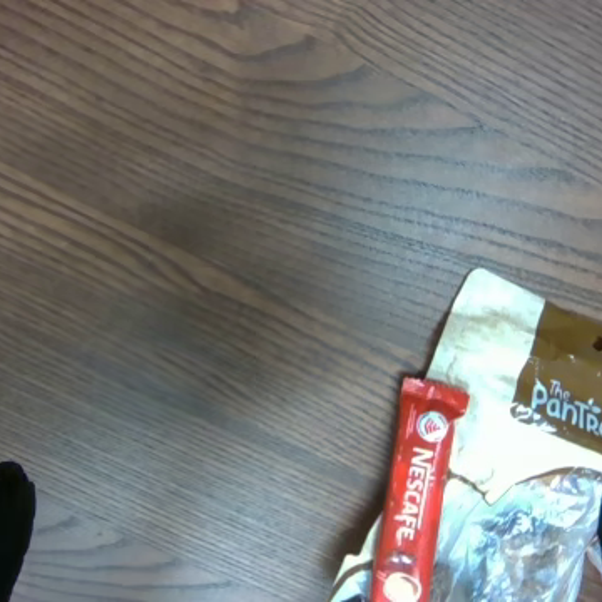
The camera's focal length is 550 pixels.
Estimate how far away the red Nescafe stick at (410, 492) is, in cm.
28.0
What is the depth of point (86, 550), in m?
0.302
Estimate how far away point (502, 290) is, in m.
0.284
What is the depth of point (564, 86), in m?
0.268
